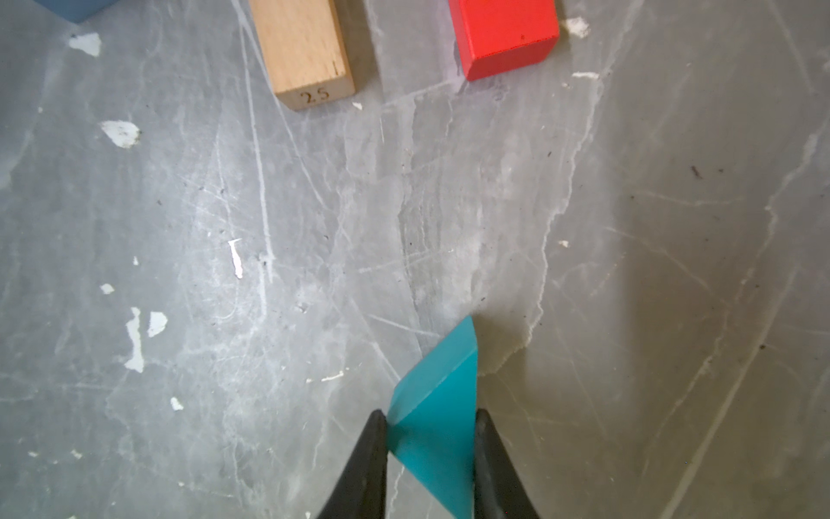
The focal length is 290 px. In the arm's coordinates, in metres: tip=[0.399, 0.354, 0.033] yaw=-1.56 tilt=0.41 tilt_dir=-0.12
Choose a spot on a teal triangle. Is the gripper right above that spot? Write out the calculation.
Teal triangle: pixel (430, 417)
Spot straight below the gripper: (419, 425)
Gap right in the picture ≈ 0.002 m
Gap up in the picture ≈ 0.010 m
Picture right, in the arm's axes = (cos(yaw), sin(yaw)) = (cos(-1.56), sin(-1.56)) = (0.011, -1.000)
Picture up, in the arm's axes = (-sin(yaw), cos(yaw)) = (1.000, 0.011)
Move = gap right × picture right + gap up × picture up = 0.002 × (0.011, -1.000) + 0.010 × (1.000, 0.011) = (0.010, -0.002) m
New position = tip + move = (0.399, 0.354) + (0.010, -0.002) = (0.409, 0.352) m
Length of the move = √(0.010² + (-0.002)²) = 0.010 m
Lined up (within 0.02 m)? 0.010 < 0.02, so yes
